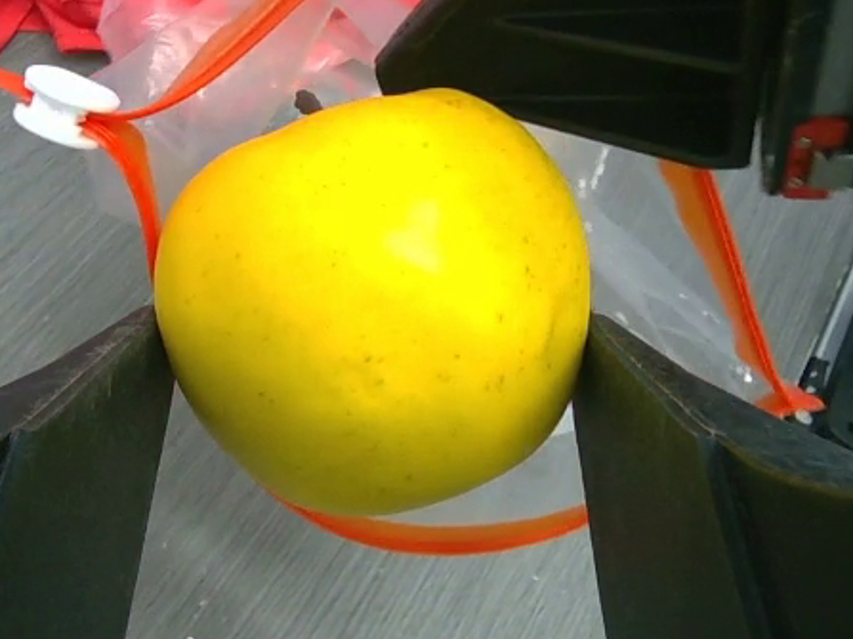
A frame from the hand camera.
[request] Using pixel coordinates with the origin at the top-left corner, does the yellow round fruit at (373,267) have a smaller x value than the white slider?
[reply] no
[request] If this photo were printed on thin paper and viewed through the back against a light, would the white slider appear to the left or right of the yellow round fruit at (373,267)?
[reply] right
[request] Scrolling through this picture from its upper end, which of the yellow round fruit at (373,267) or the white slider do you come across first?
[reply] the white slider
